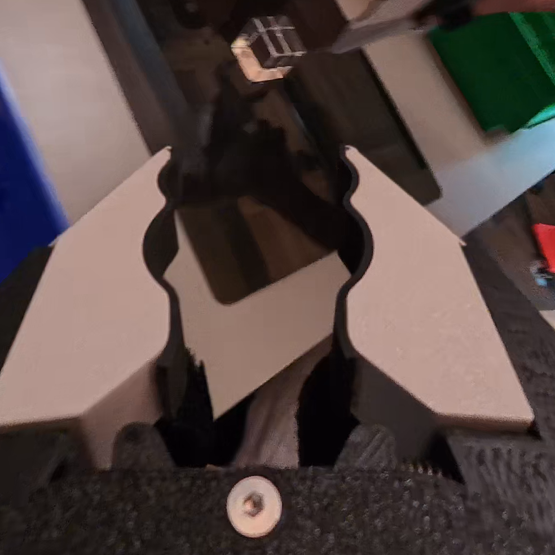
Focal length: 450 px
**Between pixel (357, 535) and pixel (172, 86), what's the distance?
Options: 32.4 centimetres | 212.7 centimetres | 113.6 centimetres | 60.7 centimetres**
32.4 centimetres

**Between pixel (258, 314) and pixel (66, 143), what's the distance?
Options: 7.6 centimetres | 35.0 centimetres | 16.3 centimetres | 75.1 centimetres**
16.3 centimetres

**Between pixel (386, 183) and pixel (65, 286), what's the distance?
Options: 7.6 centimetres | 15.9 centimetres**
7.6 centimetres

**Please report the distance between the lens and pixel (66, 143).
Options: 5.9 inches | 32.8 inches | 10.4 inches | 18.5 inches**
10.4 inches

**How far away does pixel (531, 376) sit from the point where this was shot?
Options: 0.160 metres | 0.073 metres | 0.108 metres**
0.073 metres

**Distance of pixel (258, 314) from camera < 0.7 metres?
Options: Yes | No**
Yes

